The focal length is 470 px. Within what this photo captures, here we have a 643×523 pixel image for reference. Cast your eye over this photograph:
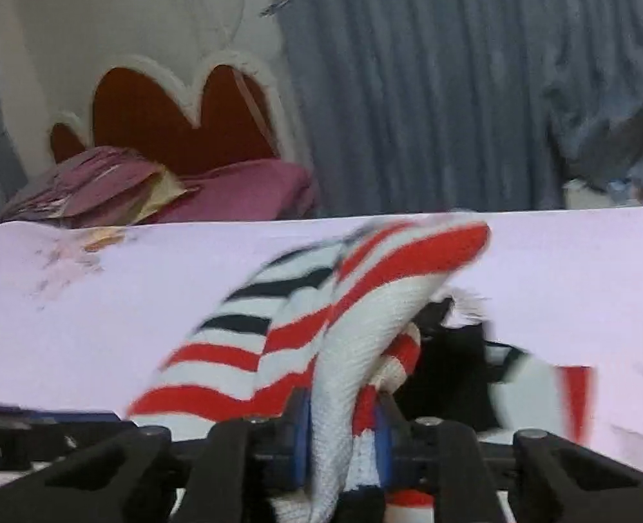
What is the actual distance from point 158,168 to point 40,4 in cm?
119.9

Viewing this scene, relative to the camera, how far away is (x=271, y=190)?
5.062 feet

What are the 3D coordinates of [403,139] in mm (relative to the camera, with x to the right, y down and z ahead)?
(254, -382, 1463)

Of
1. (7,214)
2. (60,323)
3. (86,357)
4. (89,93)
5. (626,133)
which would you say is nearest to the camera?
(86,357)

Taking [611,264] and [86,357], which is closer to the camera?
[611,264]

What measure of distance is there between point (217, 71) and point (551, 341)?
1605mm

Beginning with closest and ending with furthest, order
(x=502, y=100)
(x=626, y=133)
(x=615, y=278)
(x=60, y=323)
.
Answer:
(x=615, y=278) → (x=60, y=323) → (x=626, y=133) → (x=502, y=100)

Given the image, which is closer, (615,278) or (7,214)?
(615,278)

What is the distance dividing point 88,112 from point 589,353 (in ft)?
7.227

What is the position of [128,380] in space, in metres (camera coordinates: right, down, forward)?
(-0.142, 0.085, 0.327)

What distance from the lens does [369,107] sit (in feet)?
4.781

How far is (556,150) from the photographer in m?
1.273

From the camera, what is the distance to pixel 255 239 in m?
0.491

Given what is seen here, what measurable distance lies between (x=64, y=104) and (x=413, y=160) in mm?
1640

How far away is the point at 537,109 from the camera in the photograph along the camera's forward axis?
1244mm

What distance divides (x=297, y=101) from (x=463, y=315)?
1387 millimetres

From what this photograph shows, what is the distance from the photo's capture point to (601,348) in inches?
9.36

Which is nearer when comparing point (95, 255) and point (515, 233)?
point (515, 233)

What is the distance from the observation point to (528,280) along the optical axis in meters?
0.314

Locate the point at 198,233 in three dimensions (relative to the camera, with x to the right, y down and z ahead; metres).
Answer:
(-0.143, -0.034, 0.551)

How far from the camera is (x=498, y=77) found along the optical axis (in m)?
1.256

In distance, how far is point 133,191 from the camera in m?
1.536

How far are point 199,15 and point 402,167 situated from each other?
92.2 cm
